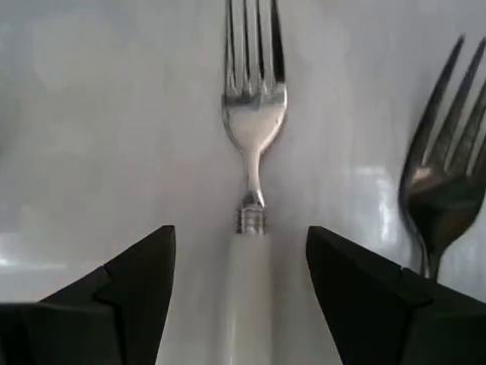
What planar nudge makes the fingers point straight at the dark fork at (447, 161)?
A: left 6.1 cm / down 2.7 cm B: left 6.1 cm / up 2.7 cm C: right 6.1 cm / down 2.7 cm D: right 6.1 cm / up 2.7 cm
D
